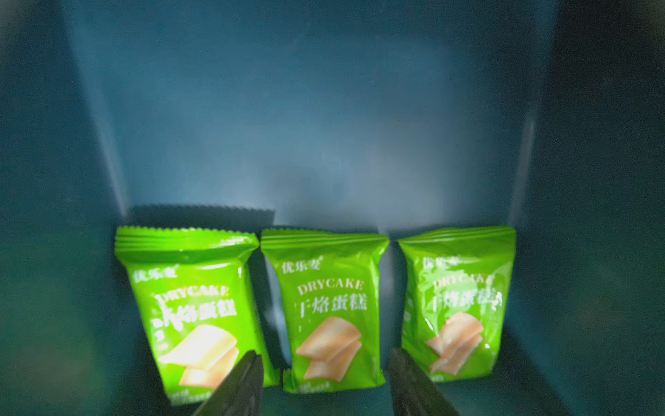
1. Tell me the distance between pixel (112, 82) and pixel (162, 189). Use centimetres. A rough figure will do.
I'd say 5 centimetres.
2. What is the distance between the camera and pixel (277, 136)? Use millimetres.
Looks like 124 millimetres.
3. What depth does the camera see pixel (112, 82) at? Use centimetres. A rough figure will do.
The camera is 11 centimetres from pixel (112, 82).
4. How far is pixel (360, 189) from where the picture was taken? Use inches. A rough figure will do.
Its depth is about 5 inches.
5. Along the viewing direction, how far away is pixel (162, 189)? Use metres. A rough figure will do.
Pixel (162, 189) sits about 0.12 metres away.
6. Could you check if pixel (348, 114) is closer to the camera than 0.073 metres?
No
